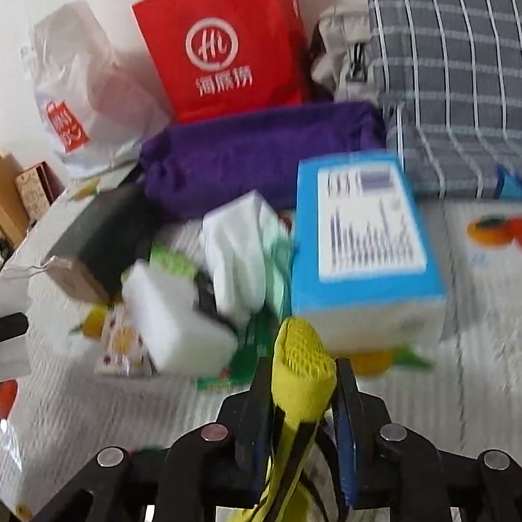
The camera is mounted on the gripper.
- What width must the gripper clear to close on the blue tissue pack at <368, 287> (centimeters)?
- 8.6cm
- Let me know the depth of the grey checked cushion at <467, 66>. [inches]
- 12.8in
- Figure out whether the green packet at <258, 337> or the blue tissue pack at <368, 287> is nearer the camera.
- the blue tissue pack
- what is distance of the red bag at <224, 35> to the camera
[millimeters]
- 392mm
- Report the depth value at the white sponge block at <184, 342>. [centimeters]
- 18.5cm
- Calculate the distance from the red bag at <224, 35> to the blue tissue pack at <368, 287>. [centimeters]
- 44.1cm
